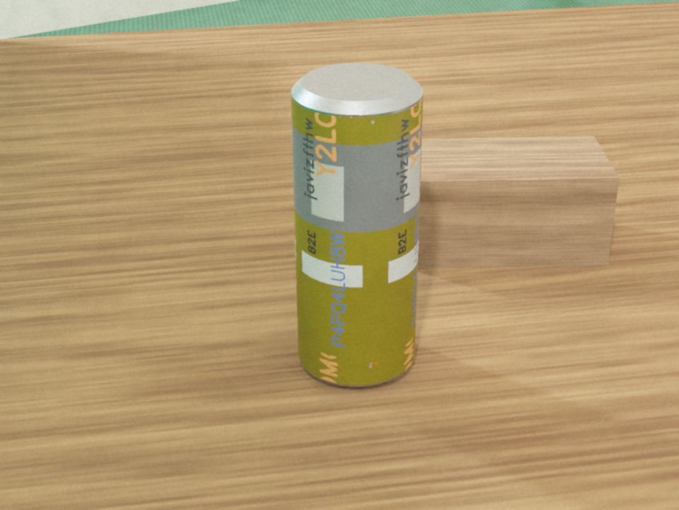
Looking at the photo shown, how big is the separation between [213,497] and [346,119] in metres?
0.153

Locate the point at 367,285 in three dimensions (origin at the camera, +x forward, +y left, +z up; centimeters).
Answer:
(45.3, -1.2, -1.2)

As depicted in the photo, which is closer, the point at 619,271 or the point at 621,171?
the point at 619,271

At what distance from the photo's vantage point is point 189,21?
302.6 cm

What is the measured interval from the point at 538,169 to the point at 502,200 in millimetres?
26

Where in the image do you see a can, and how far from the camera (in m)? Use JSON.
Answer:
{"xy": [356, 221], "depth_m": 0.439}

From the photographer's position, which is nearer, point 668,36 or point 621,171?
point 621,171

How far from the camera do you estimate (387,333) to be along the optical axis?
468 mm

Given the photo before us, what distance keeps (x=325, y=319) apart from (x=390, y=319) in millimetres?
27

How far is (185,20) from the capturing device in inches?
119.59

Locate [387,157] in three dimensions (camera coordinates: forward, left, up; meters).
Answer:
(0.428, -0.019, 0.038)

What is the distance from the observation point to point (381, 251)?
44.7 centimetres

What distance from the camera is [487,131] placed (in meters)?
0.742

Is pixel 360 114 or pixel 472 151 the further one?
pixel 472 151

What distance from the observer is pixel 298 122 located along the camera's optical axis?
0.434 m

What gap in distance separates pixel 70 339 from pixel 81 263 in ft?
0.246

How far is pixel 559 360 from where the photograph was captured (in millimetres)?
501

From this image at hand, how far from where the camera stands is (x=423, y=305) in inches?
21.43
